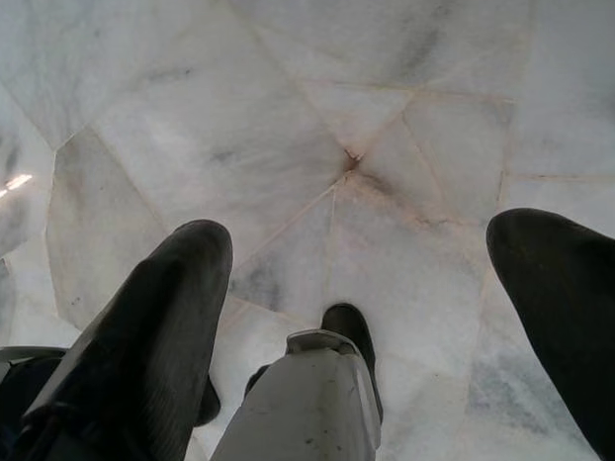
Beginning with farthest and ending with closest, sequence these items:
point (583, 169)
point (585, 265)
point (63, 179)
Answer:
point (63, 179) > point (583, 169) > point (585, 265)

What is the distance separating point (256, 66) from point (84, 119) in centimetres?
31.6

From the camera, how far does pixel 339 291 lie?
23.45 inches

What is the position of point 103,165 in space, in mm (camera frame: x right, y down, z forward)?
(-346, -110, 665)

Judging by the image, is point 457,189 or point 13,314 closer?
point 457,189

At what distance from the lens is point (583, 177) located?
54.7cm

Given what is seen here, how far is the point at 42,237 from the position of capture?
68.5cm

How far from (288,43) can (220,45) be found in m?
0.110

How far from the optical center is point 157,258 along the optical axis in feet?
0.243

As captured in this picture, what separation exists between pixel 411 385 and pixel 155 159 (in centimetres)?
53.2

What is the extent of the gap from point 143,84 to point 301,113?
0.274 m

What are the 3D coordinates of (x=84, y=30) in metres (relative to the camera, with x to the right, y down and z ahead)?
(-0.387, -0.348, 0.679)

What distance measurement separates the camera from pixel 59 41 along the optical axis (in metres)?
0.689

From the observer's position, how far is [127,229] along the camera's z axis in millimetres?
655

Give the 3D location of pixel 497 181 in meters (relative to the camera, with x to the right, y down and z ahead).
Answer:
(0.270, -0.069, 0.562)

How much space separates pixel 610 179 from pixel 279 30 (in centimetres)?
52.2

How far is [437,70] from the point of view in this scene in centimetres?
57.4

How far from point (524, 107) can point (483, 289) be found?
26.3 centimetres

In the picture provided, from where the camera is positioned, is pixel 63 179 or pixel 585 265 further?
pixel 63 179

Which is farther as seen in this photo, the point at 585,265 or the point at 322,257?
the point at 322,257

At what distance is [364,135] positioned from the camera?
1.933 feet

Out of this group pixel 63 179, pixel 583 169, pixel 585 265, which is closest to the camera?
pixel 585 265

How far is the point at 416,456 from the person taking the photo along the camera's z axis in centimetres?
58.2
